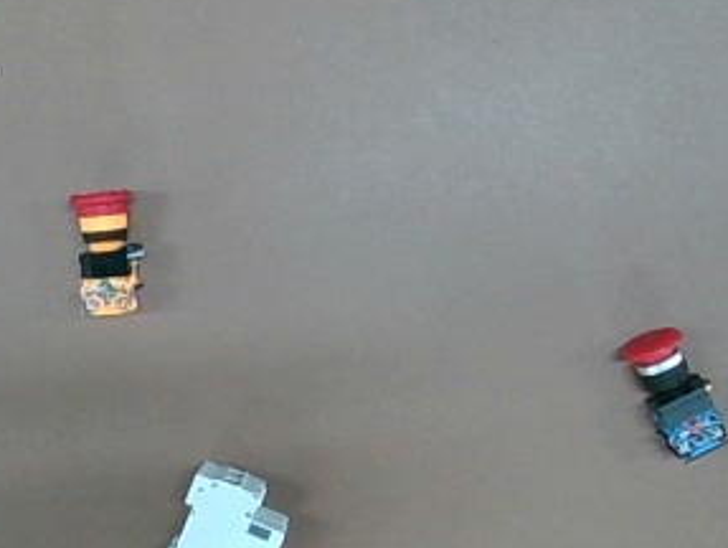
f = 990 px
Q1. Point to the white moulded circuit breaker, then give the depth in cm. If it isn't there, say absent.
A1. (221, 539), 61 cm

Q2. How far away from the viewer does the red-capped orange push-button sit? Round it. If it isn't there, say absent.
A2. 60 cm

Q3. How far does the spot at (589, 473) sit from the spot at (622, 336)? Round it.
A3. 9 cm

